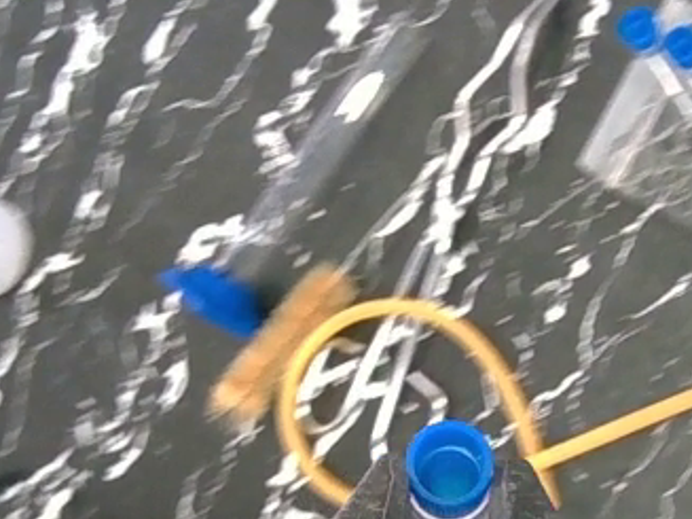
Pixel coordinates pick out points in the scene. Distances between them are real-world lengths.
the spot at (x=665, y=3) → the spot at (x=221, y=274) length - 0.238 m
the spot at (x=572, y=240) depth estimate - 0.396 m
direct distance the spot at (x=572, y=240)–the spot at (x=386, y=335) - 0.100 m
